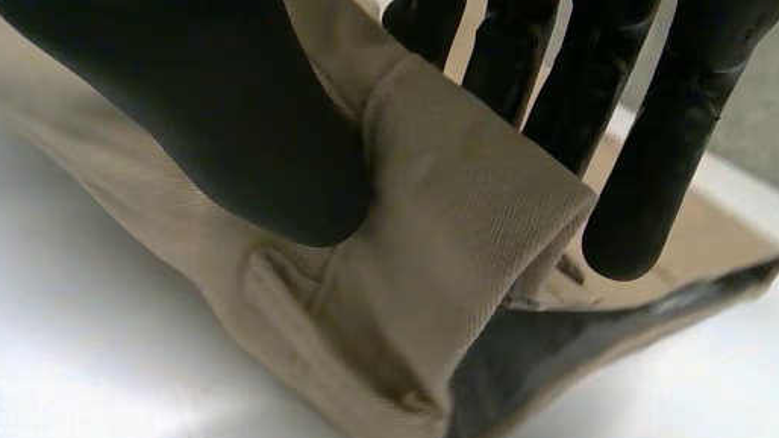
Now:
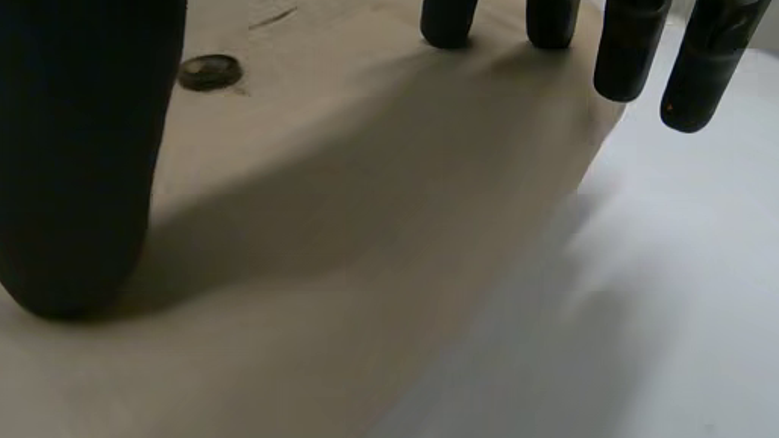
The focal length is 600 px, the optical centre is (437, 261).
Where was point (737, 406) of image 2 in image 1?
[589, 402]
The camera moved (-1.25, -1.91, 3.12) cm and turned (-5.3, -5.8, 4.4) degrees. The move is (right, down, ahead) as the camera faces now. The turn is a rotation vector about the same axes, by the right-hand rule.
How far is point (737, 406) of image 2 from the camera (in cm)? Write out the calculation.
In image 1: (589, 402)
Lens distortion: small
With the camera's turn undone = (589, 402) rotated by (5.3, 5.8, -4.4) degrees = (661, 334)
Parallax in x = 661 - 737 = -76 px
Pixels from centre = 661 - 437 = 224 px
Depth = (focal length * move right - pixels from centre * move ahead) / parallax = (600 * (-1.25) - 224 * 3.12) / (-76) = (-750 - 698.88) / (-76) = -1448.88 / (-76) = 19.1 cm
